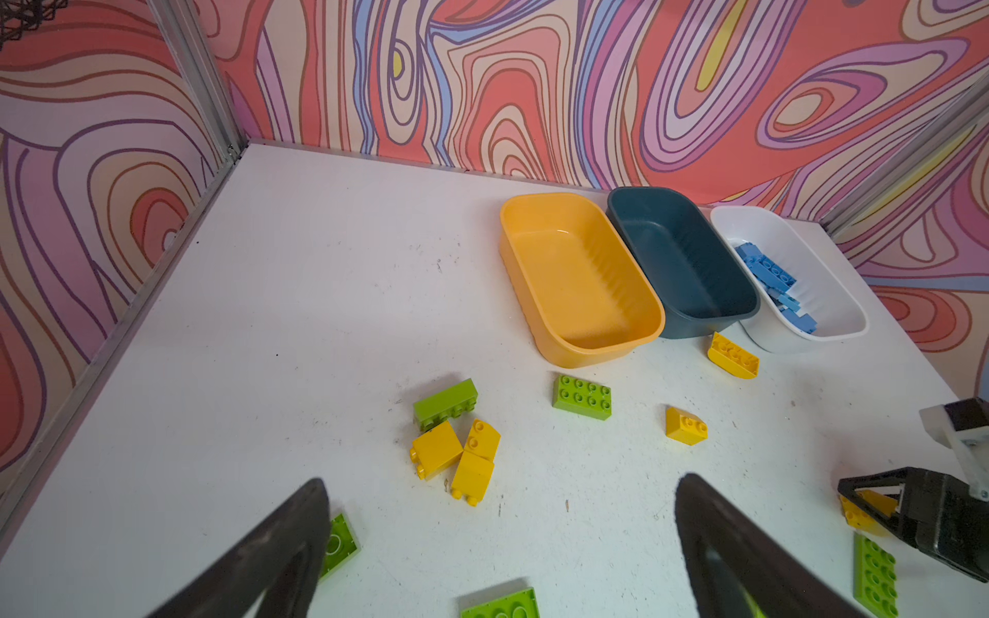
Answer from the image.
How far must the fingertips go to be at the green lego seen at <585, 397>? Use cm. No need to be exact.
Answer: 32cm.
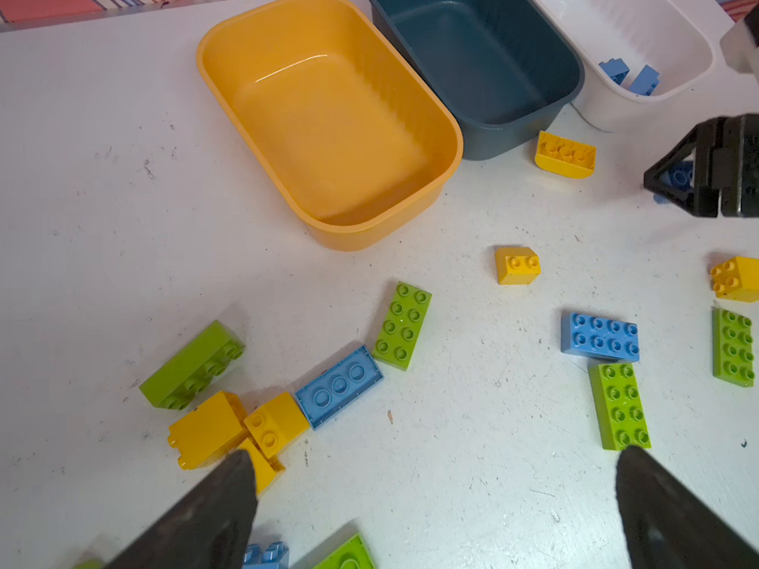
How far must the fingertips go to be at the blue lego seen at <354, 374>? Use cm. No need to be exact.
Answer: 23cm.
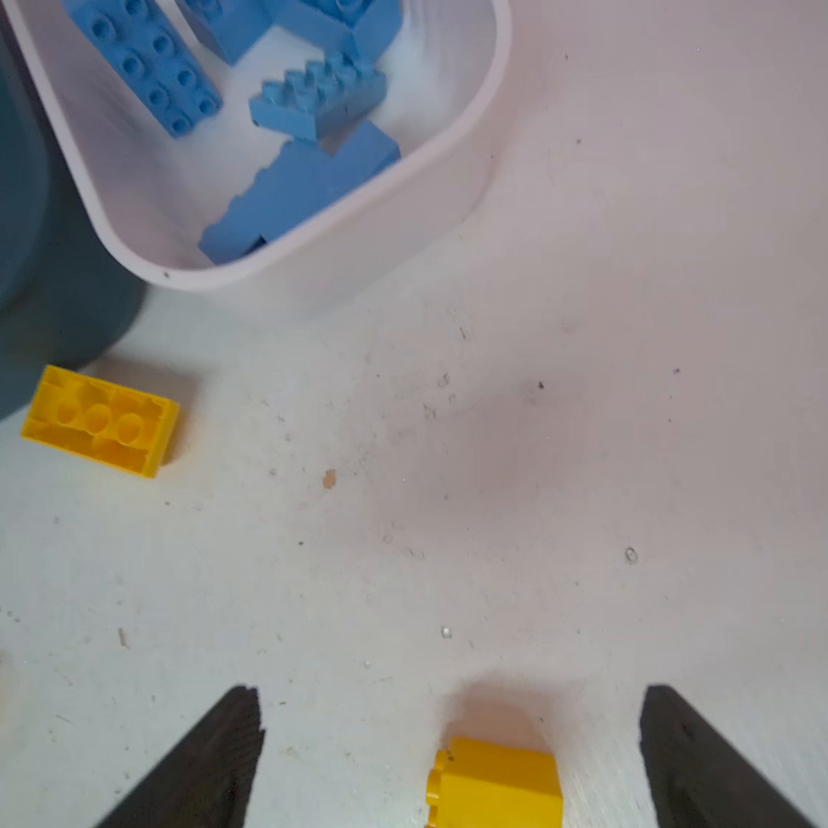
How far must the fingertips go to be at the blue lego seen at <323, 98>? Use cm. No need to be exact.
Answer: 22cm.
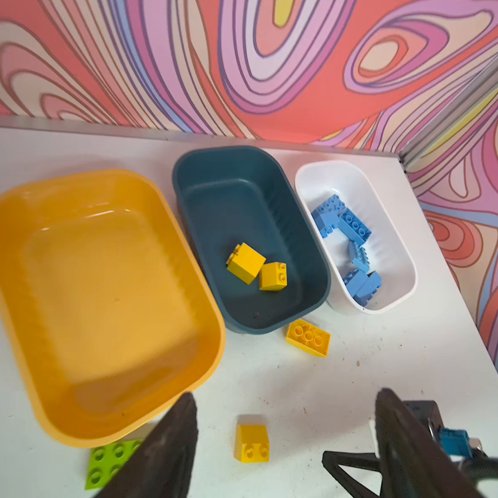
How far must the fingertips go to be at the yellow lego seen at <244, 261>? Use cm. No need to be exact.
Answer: 29cm.
